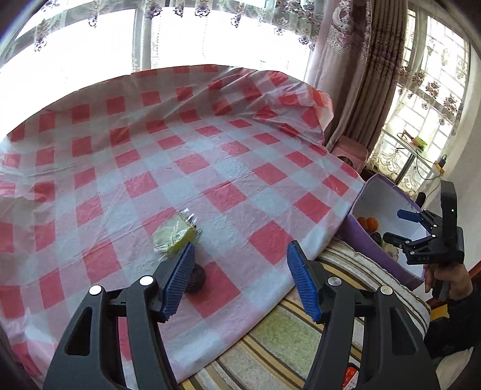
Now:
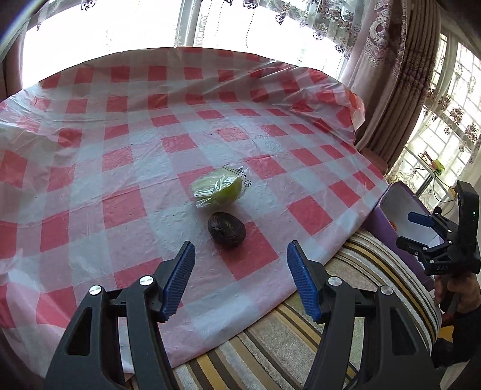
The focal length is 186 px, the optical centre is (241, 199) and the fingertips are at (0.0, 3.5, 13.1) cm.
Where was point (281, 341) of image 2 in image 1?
[245, 368]
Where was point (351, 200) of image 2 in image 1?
[320, 214]
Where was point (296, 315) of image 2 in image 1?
[258, 345]
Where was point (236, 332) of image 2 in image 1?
[209, 360]
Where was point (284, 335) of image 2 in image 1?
[248, 362]
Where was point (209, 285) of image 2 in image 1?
[181, 325]
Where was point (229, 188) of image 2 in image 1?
[181, 241]
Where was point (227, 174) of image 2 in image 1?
[180, 225]
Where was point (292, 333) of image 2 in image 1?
[255, 361]
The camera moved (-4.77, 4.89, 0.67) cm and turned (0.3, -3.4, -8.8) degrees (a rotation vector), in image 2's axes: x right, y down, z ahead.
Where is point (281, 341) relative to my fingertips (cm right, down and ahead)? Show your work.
Same point in image 1: (245, 368)
Lens distortion: too large to triangulate
Depth by eye ≈ 12.1 cm
Right of the camera ≈ 3.4 cm
Down from the camera ≈ 12.1 cm
Offset = (right, down, depth) − fingertips = (3.4, 12.1, 12.1) − (0.0, 3.5, 13.1) = (3.4, 8.6, -1.0) cm
Would the fingertips close on that exact spot? no
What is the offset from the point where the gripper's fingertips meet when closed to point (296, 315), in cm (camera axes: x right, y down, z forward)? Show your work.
Same point in image 1: (258, 345)
Lens distortion: too large to triangulate
Depth by eye ≈ 14.3 cm
Right of the camera ≈ 5.2 cm
Down from the camera ≈ 10.9 cm
Offset = (right, down, depth) − fingertips = (5.2, 10.9, 14.3) − (0.0, 3.5, 13.1) = (5.2, 7.4, 1.2) cm
Would the fingertips close on that exact spot? no
